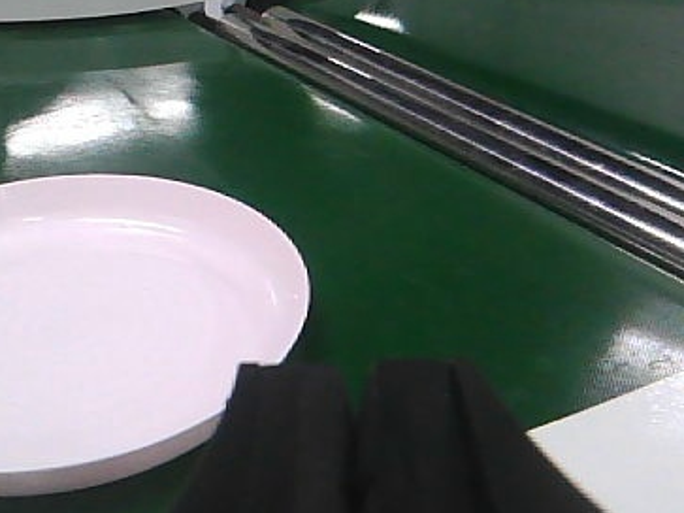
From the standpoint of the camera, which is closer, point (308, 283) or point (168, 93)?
point (308, 283)

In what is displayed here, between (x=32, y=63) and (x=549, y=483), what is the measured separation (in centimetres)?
57.0

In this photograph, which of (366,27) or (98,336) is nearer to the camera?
(98,336)

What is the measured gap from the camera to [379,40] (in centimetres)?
67.2

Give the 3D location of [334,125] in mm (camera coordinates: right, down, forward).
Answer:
(-4, -77, 540)

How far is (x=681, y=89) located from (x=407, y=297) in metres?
0.323

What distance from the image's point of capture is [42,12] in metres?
0.642

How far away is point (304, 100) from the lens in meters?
0.570

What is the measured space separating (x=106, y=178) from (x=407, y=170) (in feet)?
0.522

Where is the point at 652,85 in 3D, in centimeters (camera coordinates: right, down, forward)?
(20.9, -11.5, 61.7)

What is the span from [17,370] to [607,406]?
0.208 m

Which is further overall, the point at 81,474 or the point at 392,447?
the point at 81,474

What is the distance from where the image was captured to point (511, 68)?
0.637 m

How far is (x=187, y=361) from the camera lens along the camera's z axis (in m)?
0.353

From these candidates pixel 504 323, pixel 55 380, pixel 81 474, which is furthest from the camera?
pixel 504 323

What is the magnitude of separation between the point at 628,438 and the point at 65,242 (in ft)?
0.833

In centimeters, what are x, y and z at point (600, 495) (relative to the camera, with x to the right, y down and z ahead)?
(7.5, 6.9, 27.5)

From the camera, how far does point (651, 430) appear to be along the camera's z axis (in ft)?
0.919

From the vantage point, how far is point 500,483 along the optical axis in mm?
89

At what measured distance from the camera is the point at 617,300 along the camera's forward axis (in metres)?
0.403

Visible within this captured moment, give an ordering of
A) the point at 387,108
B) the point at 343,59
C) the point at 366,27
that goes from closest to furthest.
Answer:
the point at 387,108
the point at 343,59
the point at 366,27

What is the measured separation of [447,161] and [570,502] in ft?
1.408

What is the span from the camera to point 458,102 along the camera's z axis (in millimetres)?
581
